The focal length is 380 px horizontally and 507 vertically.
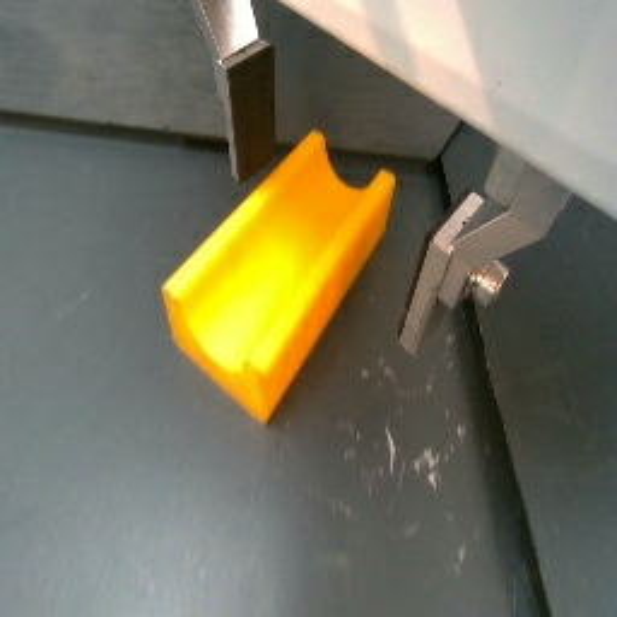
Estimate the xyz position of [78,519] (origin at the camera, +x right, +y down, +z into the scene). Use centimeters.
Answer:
(-7.3, 5.1, 12.3)

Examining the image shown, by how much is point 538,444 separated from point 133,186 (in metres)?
0.206

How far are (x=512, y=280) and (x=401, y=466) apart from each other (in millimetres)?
76

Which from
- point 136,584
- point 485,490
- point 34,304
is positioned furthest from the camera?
point 34,304

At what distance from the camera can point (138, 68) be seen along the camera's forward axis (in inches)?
8.33

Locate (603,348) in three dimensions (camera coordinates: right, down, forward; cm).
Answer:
(10.1, 0.9, 12.5)

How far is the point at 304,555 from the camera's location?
122mm

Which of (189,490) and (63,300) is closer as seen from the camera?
(189,490)

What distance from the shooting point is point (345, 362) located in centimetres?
15.9

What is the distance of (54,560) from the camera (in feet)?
0.384

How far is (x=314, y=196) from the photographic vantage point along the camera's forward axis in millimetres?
184

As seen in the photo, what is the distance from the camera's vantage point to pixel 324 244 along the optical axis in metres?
0.170

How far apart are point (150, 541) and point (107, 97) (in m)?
0.185

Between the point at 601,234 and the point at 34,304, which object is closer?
the point at 601,234

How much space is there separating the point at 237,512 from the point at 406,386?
0.248 feet

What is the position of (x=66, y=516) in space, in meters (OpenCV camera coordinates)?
(-0.077, 0.051, 0.123)

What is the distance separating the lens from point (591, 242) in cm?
14.1

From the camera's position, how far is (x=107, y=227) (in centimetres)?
18.8

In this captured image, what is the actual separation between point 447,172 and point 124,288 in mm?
174

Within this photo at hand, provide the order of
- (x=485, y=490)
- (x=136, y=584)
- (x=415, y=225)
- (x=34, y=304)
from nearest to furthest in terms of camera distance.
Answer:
(x=136, y=584) < (x=485, y=490) < (x=34, y=304) < (x=415, y=225)

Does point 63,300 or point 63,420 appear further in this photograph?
point 63,300

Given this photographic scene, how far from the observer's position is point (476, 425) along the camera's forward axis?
14.9 centimetres

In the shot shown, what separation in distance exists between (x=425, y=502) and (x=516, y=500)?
0.032 m
